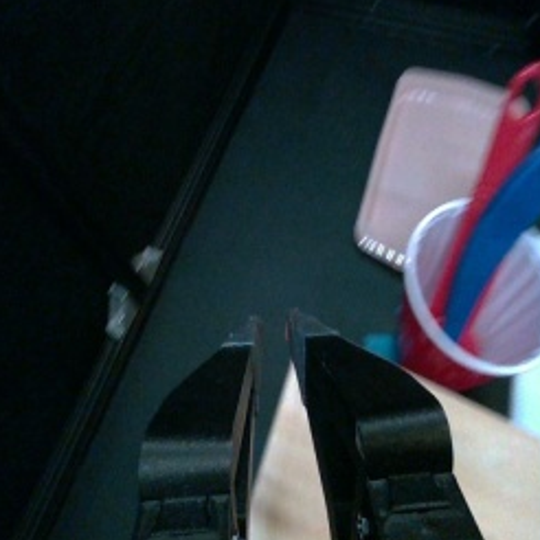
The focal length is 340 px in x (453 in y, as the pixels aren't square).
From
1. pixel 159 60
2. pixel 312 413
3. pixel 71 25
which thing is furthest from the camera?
pixel 159 60

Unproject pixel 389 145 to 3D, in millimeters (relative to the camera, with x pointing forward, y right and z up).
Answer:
(413, 144, 112)

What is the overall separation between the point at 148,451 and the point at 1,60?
240 millimetres

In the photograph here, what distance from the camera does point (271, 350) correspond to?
1.104ft

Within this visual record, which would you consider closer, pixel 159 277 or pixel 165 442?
pixel 165 442

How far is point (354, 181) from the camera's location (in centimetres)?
40.1

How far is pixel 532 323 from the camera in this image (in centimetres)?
22.4

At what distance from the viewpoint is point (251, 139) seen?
439 mm

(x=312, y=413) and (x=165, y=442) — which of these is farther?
(x=312, y=413)

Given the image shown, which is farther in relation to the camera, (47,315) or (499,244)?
(47,315)

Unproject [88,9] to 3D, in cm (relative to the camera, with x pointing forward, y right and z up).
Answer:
(25.5, -13.6, 14.6)

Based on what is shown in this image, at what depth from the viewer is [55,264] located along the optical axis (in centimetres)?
28.4

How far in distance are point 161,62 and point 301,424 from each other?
283 mm

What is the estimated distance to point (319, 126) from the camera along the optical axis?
436 millimetres

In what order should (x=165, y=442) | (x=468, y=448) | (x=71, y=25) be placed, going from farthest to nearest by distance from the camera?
(x=71, y=25) → (x=468, y=448) → (x=165, y=442)

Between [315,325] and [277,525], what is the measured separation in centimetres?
11.0

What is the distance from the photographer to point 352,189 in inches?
15.60

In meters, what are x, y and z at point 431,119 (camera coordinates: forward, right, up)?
(0.421, 0.198, 0.139)

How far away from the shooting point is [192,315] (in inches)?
14.08

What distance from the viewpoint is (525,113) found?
416 mm

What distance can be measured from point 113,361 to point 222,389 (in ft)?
0.958

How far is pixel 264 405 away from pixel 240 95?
0.975 ft

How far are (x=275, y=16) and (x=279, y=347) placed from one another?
37.6 cm
